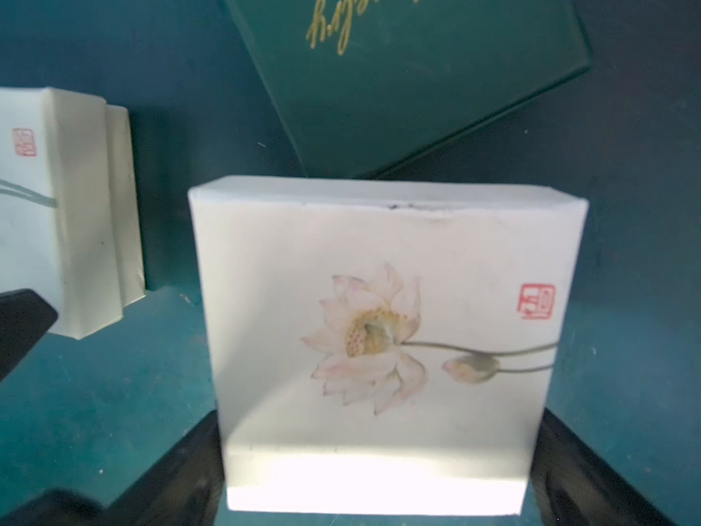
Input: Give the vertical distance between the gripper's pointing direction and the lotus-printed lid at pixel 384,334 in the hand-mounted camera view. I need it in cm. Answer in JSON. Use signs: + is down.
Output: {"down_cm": -3.8}
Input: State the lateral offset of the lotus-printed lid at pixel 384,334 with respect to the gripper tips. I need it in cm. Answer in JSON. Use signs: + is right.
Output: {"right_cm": 0.3}
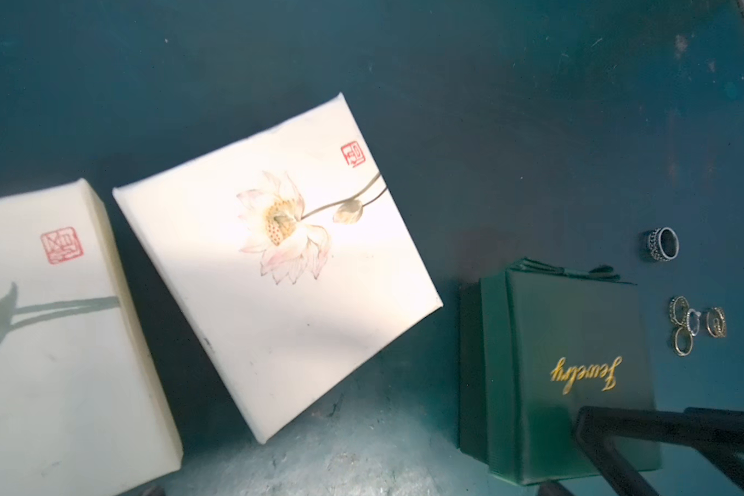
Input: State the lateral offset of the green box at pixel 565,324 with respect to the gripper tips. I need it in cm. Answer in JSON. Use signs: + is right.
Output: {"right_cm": 9.7}
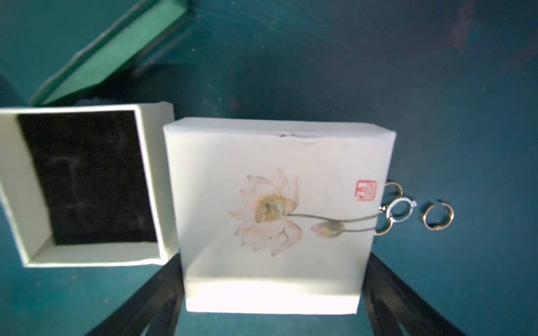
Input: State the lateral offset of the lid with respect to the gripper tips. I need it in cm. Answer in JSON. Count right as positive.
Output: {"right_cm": 1.9}
